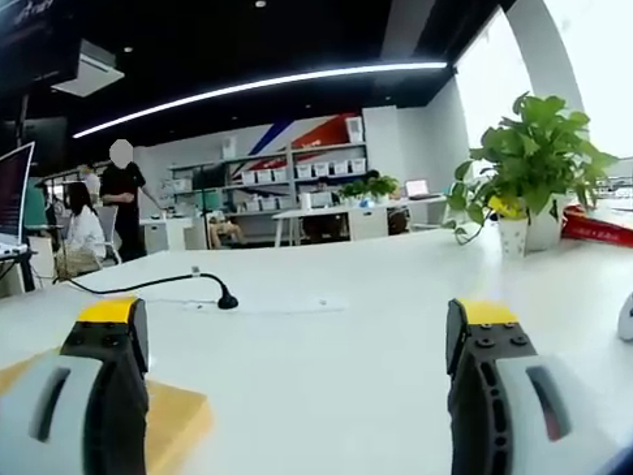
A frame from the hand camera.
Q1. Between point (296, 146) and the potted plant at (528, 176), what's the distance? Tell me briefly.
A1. The distance is about 16.7 feet.

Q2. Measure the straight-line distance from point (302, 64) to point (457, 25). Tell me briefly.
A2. My estimate is 7.5 feet.

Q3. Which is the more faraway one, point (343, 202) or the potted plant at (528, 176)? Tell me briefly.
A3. Point (343, 202) is the more distant one.

